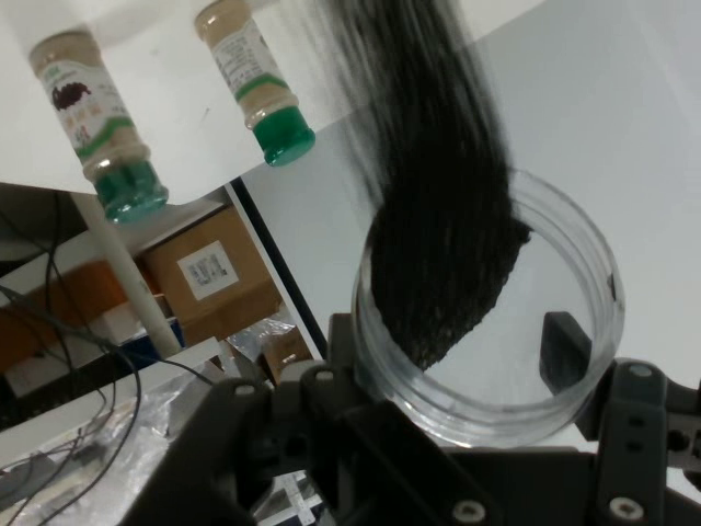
proximity winner point 82,109 vs point 572,49: point 82,109
proximity winner point 96,134 vs point 272,34: point 96,134
proximity winner point 320,215 vs point 223,25: point 223,25
point 320,215 ↔ point 272,34 distance: 53 cm
point 638,50 range from camera: 90 cm
distance point 572,49 to point 96,134: 75 cm
